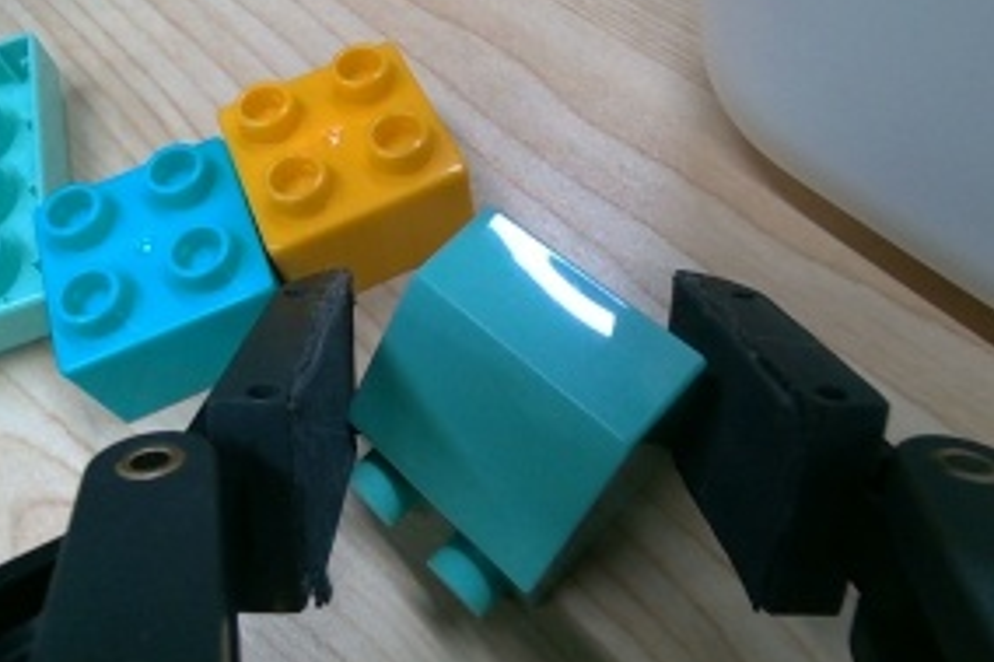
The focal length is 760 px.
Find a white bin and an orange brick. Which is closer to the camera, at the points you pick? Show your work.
White bin: at (971, 99), depth ≈ 8.3 cm
Orange brick: at (348, 152), depth ≈ 11.5 cm
Comparison: 8.3 < 11.5
Answer: white bin
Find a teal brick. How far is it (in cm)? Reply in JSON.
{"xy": [516, 397], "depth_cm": 7.7}
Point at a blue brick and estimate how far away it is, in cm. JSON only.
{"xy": [138, 264], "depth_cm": 11.0}
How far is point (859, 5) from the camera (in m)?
0.086
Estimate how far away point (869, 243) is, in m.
0.118
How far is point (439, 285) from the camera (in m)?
0.081
